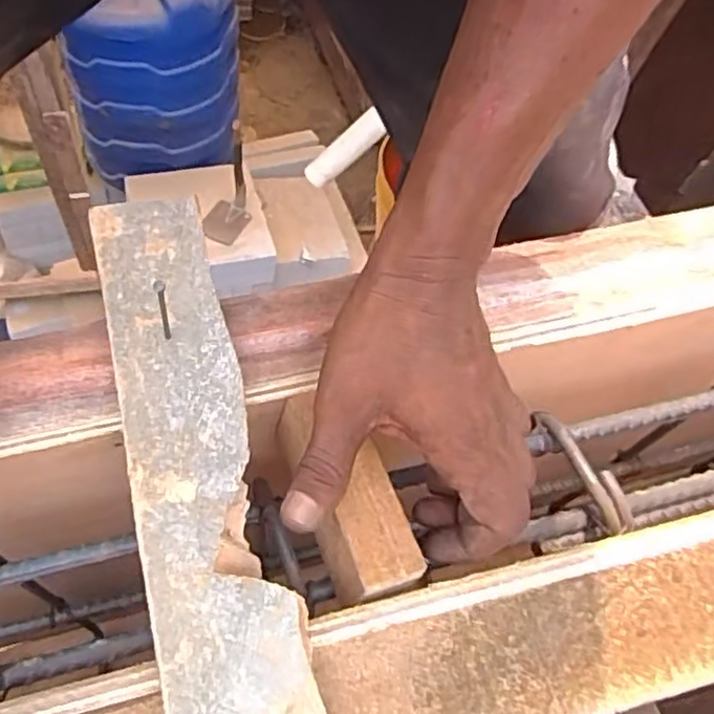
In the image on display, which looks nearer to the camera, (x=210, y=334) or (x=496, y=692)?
(x=496, y=692)

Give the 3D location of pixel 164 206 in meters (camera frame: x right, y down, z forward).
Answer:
(-0.109, -0.085, 0.365)

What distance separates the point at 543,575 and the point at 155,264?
0.245 meters

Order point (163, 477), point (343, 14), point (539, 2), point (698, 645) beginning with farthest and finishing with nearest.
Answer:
point (343, 14), point (698, 645), point (163, 477), point (539, 2)

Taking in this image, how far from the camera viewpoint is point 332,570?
33.5cm

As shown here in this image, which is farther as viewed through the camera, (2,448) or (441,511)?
(441,511)

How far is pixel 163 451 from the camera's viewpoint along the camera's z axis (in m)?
0.299

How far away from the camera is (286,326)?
14.52 inches

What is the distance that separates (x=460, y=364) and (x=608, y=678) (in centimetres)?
14.9

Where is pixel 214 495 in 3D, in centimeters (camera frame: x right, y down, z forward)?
(-6.5, 6.2, 29.2)

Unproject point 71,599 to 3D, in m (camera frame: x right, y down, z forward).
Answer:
(-0.209, 0.176, 0.458)

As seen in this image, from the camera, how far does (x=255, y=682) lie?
0.259 meters

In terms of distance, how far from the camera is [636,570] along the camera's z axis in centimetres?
33.8

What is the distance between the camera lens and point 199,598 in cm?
27.0

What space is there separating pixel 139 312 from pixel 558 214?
0.255 meters

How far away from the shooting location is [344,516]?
314mm

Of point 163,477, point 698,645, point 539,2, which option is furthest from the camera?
point 698,645

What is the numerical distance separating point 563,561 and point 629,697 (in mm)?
59

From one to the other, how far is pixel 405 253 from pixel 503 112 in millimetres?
65

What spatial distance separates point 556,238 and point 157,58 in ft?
8.080

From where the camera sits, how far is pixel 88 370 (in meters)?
0.332

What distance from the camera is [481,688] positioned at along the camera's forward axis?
0.294 m

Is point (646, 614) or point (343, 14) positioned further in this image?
point (343, 14)
